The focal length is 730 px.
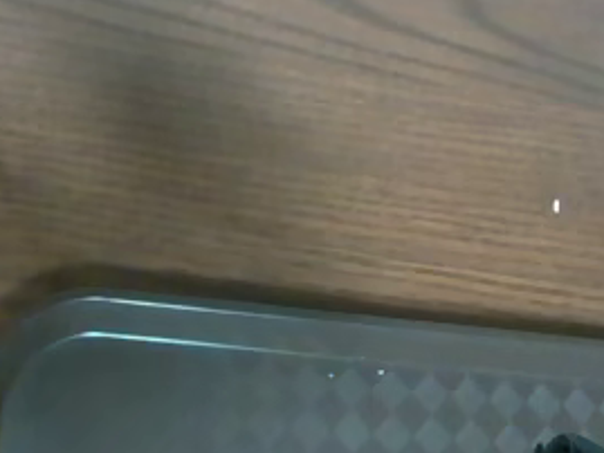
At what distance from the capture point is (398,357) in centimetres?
31.7

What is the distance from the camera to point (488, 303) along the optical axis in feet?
1.136

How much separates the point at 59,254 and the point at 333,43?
0.576ft

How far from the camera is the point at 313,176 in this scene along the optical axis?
0.341 meters

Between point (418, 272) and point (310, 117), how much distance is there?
88 mm

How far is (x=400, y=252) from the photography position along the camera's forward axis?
341 mm

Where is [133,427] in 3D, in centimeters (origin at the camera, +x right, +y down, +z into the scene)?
(-6.4, 7.6, 27.0)

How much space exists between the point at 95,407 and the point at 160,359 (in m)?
0.031

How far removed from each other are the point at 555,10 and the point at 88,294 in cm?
30.9

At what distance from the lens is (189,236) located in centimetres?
30.9

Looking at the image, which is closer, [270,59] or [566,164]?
[270,59]

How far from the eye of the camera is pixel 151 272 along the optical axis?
0.978 feet

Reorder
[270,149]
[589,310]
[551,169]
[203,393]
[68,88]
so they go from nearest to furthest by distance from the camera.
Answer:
[203,393] < [68,88] < [270,149] < [589,310] < [551,169]

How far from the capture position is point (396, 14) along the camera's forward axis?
393mm

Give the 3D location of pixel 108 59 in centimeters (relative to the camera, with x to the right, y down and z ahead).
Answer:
(-8.9, -7.7, 32.7)

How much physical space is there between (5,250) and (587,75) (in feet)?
1.045

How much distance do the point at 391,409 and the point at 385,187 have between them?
0.336 feet

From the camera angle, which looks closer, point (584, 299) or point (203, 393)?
point (203, 393)

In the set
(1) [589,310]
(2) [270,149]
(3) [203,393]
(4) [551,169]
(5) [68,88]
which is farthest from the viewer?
(4) [551,169]

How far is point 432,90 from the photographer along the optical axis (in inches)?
15.03

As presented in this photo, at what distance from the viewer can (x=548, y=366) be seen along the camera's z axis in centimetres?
34.0

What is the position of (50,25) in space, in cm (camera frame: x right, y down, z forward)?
(-11.6, -9.3, 32.3)

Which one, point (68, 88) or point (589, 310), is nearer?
point (68, 88)
